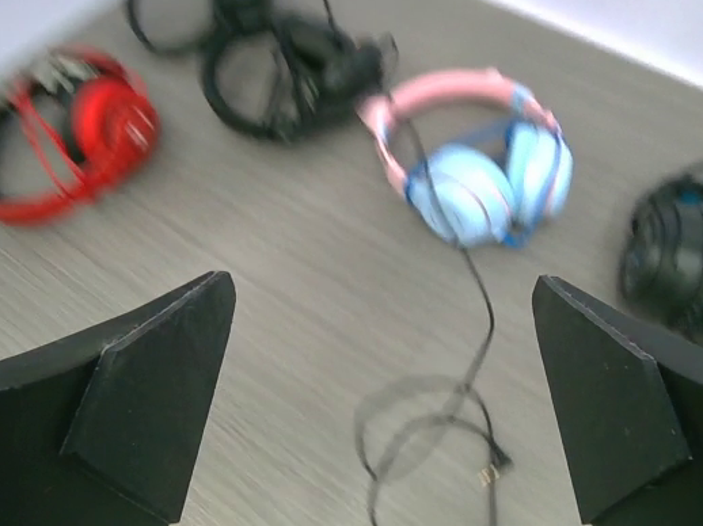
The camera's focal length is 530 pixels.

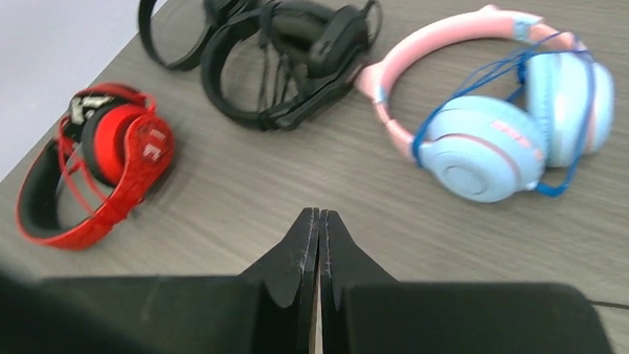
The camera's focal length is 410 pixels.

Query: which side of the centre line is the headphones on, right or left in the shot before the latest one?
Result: right
